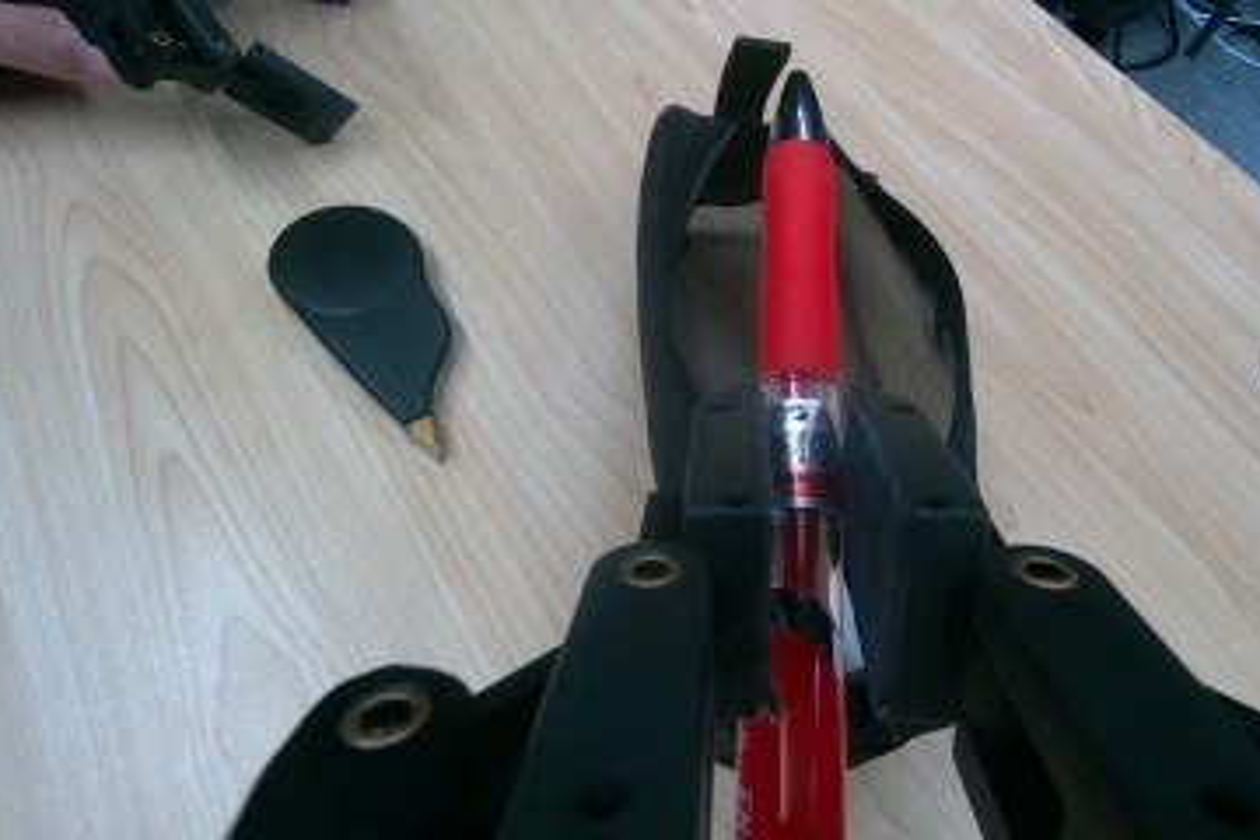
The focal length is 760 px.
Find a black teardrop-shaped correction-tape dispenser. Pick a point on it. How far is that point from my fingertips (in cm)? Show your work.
Where the fingertips would meet: at (787, 463), depth ≈ 11.2 cm
Black teardrop-shaped correction-tape dispenser: at (348, 278), depth ≈ 25.5 cm
Ahead = object depth - fingertip depth = 25.5 - 11.2 = 14.3 cm
Right of the fingertips ≈ -13.6 cm
Down from the fingertips ≈ -5.4 cm
Straight-line distance = √(ahead² + right² + down²) = √(14.3² + (-13.6)² + (-5.4)²) = 20.5 cm
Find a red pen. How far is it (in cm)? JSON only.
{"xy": [792, 740], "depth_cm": 8.8}
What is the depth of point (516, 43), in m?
0.351
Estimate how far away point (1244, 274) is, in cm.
34.6
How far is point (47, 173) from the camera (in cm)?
27.7
